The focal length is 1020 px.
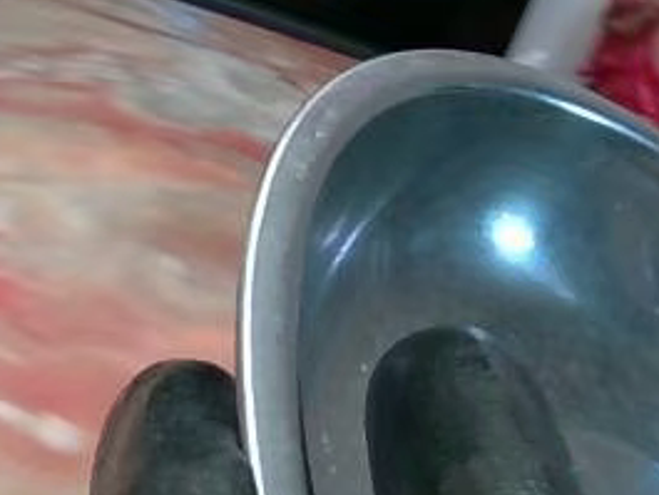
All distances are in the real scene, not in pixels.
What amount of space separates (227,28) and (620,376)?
0.71 metres

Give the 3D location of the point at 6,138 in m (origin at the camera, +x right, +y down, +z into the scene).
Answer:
(-0.157, -0.052, 0.487)

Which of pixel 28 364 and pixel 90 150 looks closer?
pixel 28 364

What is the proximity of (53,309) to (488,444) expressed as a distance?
302mm

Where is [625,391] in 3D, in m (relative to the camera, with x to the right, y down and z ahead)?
(0.056, 0.028, 0.196)

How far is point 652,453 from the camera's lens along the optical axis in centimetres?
19.2

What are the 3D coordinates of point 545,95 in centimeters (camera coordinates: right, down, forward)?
(3.6, -2.5, 17.9)

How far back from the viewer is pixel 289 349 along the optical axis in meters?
0.10

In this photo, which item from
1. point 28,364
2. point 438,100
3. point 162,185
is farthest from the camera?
point 162,185

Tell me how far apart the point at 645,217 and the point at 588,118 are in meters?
0.03

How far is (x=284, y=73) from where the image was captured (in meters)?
0.80

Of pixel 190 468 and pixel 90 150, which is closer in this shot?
pixel 190 468

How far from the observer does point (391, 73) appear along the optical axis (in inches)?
5.96

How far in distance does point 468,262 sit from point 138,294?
9.20 inches

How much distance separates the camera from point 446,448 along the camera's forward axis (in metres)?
0.08

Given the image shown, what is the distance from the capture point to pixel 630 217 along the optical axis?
0.655 feet

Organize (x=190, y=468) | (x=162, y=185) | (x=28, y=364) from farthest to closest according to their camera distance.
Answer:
(x=162, y=185)
(x=28, y=364)
(x=190, y=468)

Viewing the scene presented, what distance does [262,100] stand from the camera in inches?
27.85

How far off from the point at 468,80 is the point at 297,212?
0.06 m

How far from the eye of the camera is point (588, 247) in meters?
0.20

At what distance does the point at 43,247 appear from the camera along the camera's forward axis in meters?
0.40

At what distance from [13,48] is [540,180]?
50.1 centimetres

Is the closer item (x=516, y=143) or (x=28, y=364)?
(x=516, y=143)
